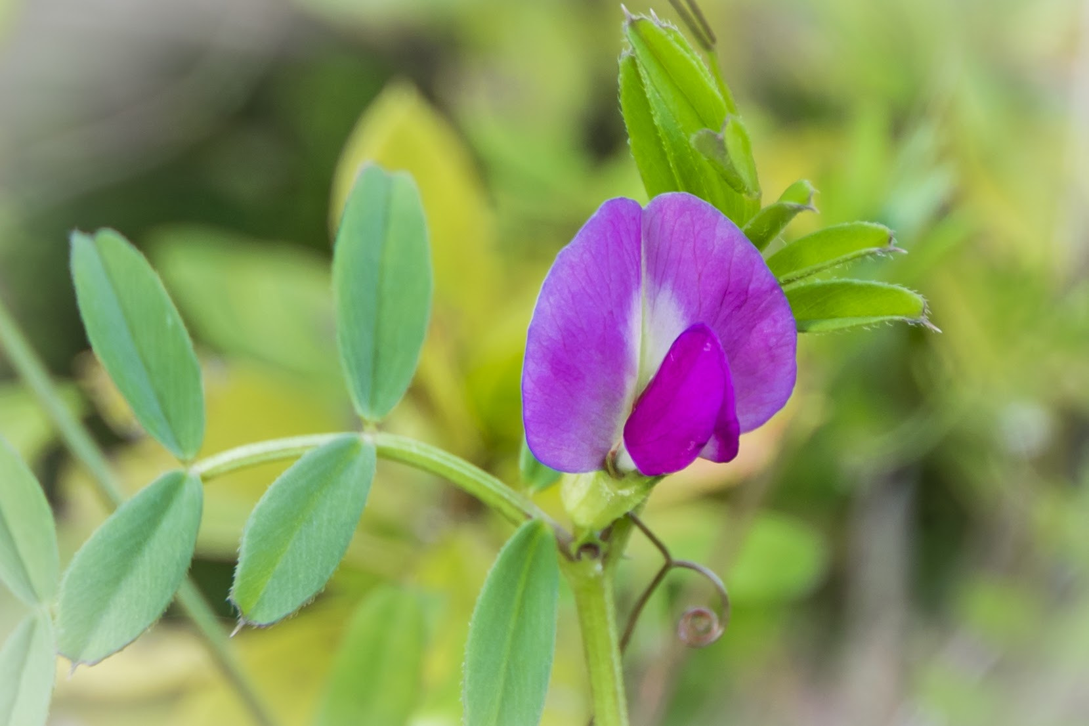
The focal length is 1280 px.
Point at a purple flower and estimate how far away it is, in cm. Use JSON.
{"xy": [654, 341], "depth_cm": 7.5}
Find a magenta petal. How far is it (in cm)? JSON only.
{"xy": [585, 343], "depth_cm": 7.3}
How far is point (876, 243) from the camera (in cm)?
7.5
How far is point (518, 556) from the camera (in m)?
0.08
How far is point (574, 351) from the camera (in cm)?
7.2
